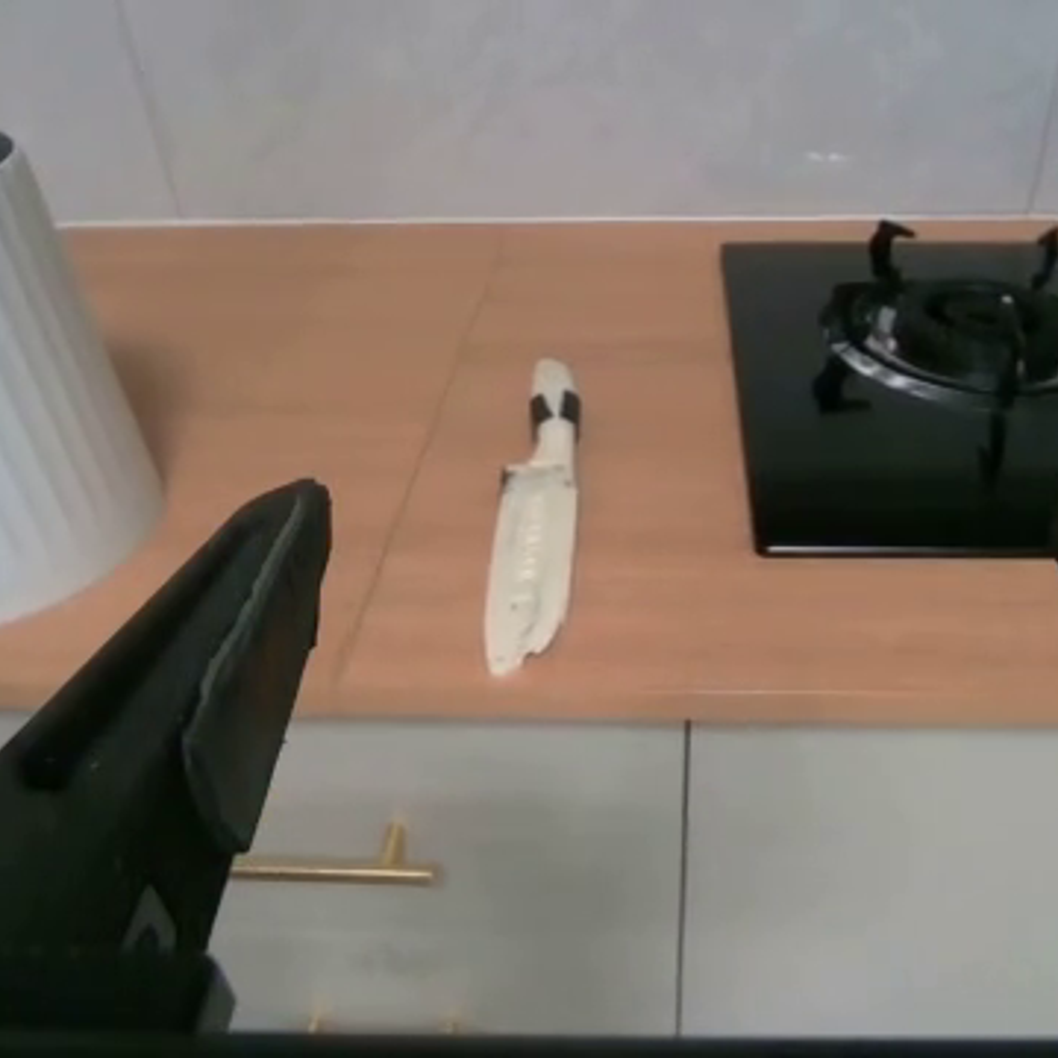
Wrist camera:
Of the two ends of the x-interval covering the white knife at (536, 524) and the drawer handle at (283, 868), which, right or left, is set by the drawer handle at (283, 868)? left
Is it wrong to say the white knife at (536, 524) isn't to the left of the drawer handle at (283, 868)? no
